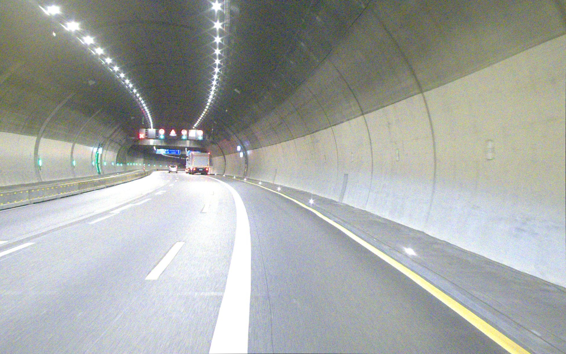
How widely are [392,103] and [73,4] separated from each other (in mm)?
18143

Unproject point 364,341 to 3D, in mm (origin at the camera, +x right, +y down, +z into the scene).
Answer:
(725, 1454, 8804)

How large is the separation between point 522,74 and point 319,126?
3508cm

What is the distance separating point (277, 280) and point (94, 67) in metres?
49.3

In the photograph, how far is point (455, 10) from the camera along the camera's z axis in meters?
16.1

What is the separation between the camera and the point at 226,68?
202 feet

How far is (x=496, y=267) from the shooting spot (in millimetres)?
15221

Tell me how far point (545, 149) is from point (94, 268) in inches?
256

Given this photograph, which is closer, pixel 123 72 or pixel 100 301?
pixel 100 301

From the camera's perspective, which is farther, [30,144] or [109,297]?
[30,144]

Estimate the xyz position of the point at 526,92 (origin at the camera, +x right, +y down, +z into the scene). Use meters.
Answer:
(3.50, -1.15, 14.45)

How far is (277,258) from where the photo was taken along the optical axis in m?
16.2

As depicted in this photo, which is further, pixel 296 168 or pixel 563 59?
pixel 296 168

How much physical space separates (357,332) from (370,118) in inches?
912

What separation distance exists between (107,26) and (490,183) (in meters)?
34.5

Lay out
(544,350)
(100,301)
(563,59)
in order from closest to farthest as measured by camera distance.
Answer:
(544,350) → (100,301) → (563,59)

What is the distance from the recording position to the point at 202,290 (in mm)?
12148

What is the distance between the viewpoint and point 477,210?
17.9 metres

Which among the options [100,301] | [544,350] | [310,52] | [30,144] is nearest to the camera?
[544,350]

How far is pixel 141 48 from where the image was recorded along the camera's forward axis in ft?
192

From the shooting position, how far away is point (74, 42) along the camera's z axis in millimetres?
49158

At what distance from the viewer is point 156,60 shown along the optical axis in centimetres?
6511

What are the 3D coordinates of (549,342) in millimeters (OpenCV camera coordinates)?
(2285, 1429, 8606)
